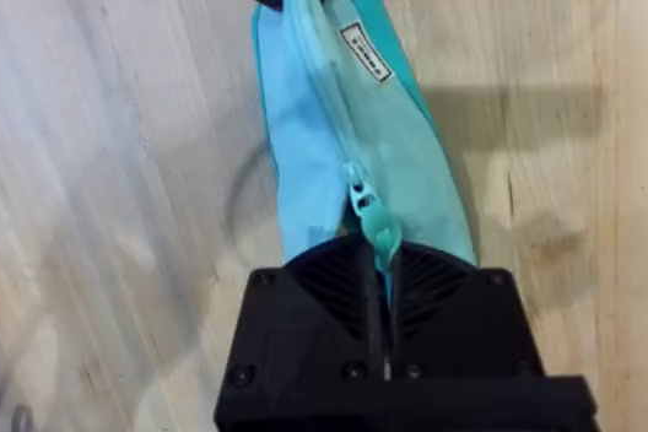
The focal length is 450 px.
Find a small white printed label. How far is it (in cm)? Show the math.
Pixel: (354, 34)
Endpoints: (349, 26), (384, 80)
Size in the image = √((384 - 349)² + (80 - 26)²) = 64 px
True size ≈ 3.1 cm
Depth = focal length × true size / size in the image = 450 × 3.1 / 64 = 21.8 cm
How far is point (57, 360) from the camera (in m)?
0.34
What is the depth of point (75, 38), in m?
0.28
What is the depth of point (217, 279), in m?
0.32
